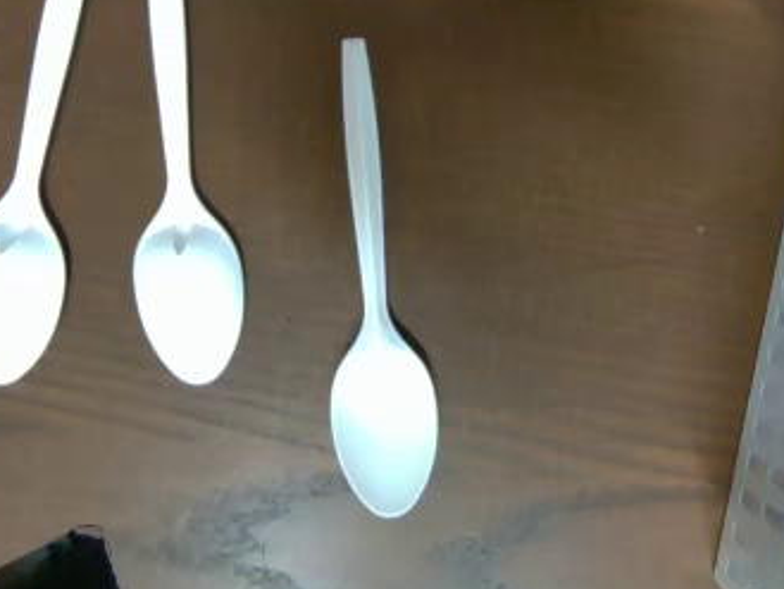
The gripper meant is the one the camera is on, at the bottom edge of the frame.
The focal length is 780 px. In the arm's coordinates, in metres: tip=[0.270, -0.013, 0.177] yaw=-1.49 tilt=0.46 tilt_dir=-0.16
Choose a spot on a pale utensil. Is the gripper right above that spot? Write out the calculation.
Pale utensil: pixel (10, 258)
Where the gripper would land: (405, 390)
Offset right in the image ≈ -0.137 m
Offset up in the image ≈ 0.045 m
Image right, in the arm's axes = (cos(yaw), sin(yaw)) = (cos(-1.49), sin(-1.49)) = (0.081, -0.997)
Image up, in the arm's axes = (-sin(yaw), cos(yaw)) = (0.997, 0.081)
Move = offset right × image right + offset up × image up = -0.137 × (0.081, -0.997) + 0.045 × (0.997, 0.081) = (0.034, 0.140) m
Target = tip + move = (0.270, -0.013) + (0.034, 0.140) = (0.304, 0.127) m
Distance to move = √(0.034² + 0.140²) = 0.144 m
Lined up (within 0.02 m)? 0.144 ≥ 0.02, so no
